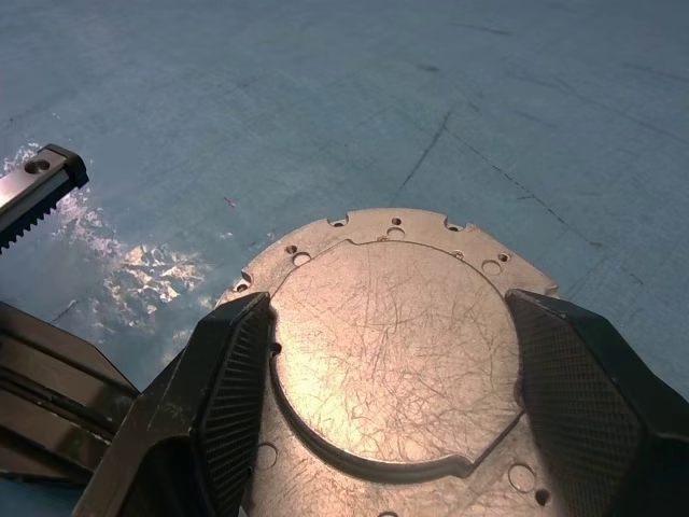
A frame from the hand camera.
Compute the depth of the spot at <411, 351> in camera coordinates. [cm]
9.2cm.
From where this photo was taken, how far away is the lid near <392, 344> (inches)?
3.7in.
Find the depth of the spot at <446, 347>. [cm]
9.2cm.
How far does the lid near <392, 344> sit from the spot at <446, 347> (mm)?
12mm.
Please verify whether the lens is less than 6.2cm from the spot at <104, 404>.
No.
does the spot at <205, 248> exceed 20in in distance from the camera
No.
